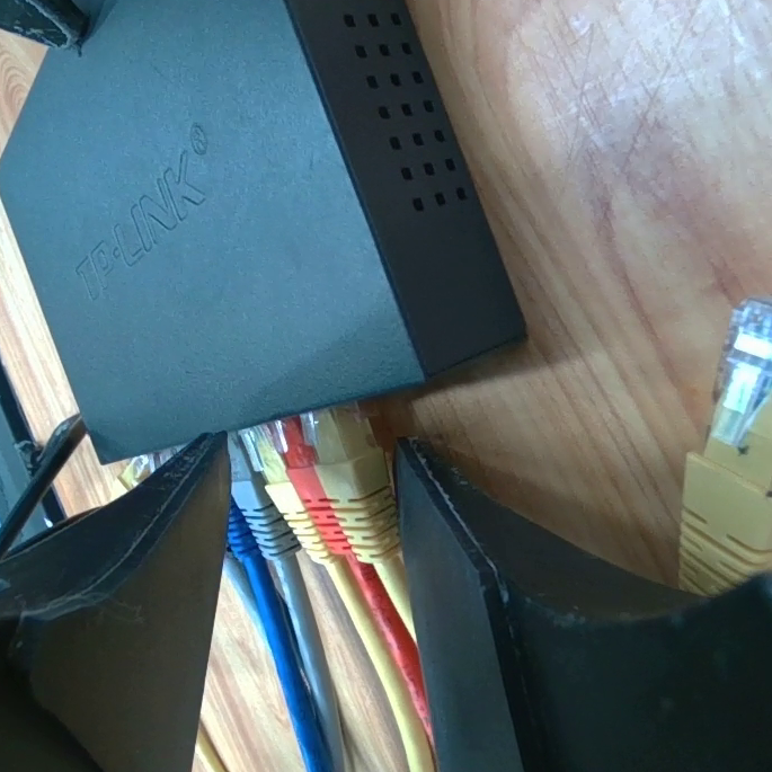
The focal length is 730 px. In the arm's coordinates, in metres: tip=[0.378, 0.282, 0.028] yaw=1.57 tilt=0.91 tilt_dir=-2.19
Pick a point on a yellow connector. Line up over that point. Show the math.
Yellow connector: at (751, 479)
Spot straight below the gripper: (319, 452)
Gap right in the image ≈ 0.077 m
Gap up in the image ≈ 0.028 m, ignoring height (the point only appears below the landing spot because of the viewpoint)
Image right, in the arm's axes = (cos(yaw), sin(yaw)) = (cos(1.57), sin(1.57)) = (0.001, 1.000)
Image up, in the arm's axes = (-sin(yaw), cos(yaw)) = (-1.000, 0.001)
Move = gap right · image right + gap up · image up = 0.077 · (0.001, 1.000) + 0.028 · (-1.000, 0.001) = (-0.028, 0.077) m
Goal = tip + move = (0.378, 0.282) + (-0.028, 0.077) = (0.350, 0.359) m
Length of the move = √((-0.028)² + 0.077²) = 0.082 m
Lined up to begin with (within 0.02 m)? 0.082 ≥ 0.02, so no
